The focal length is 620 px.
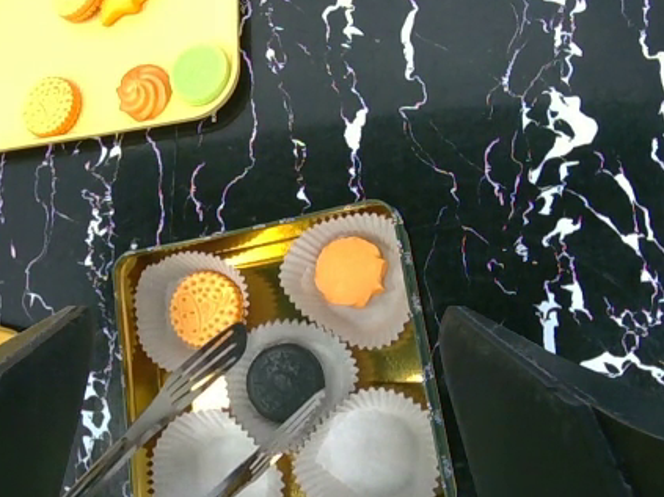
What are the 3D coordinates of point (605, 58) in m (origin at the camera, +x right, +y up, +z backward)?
(0.157, 0.110, -0.370)

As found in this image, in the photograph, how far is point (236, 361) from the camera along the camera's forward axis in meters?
0.36

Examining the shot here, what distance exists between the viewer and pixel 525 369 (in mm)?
105

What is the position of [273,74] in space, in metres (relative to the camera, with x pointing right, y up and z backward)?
(-0.040, 0.118, -0.415)

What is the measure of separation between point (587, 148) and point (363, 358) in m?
0.17

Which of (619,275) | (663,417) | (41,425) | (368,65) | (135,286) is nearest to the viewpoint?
(663,417)

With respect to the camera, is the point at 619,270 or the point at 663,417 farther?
the point at 619,270

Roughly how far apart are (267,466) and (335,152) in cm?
19.4

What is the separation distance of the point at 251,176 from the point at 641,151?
0.752 feet

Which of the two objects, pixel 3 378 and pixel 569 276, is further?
pixel 569 276

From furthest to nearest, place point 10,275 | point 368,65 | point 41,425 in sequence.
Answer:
1. point 10,275
2. point 368,65
3. point 41,425

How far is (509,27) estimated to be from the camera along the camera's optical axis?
0.39 meters

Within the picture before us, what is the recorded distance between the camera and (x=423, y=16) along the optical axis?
1.312 ft

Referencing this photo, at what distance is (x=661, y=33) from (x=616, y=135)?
6.5 cm

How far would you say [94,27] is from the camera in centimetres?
45.2

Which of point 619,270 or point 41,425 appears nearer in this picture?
point 41,425

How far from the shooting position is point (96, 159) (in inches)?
17.10

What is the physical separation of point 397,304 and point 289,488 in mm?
119

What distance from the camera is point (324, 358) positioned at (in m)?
0.35

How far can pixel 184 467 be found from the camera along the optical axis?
1.135ft

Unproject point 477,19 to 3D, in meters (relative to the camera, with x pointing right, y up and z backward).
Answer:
(0.090, 0.143, -0.391)

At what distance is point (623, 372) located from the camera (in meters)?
0.34

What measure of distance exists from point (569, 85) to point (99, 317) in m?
0.33
